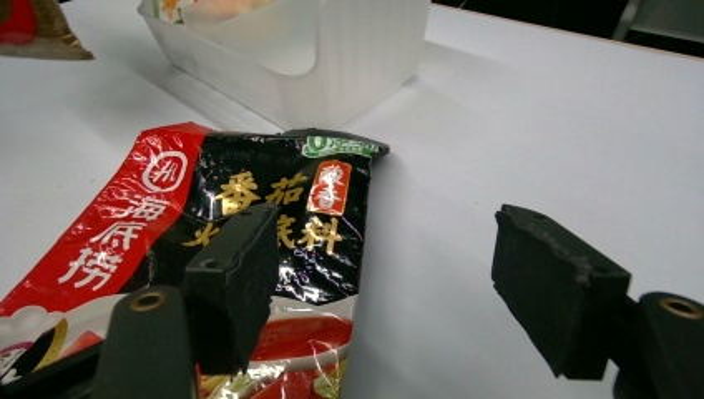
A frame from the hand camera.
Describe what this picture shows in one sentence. A red and black food packet with Chinese writing lies on a white table in front of a translucent plastic bin, with a gripper's two dark jaws in the foreground and part of another packet at the top left.
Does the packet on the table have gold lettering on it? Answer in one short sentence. Yes, the packet has gold lettering.
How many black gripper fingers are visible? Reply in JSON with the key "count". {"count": 2}
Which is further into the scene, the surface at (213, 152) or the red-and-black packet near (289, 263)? The surface at (213, 152).
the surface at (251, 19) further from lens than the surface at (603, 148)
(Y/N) Y.
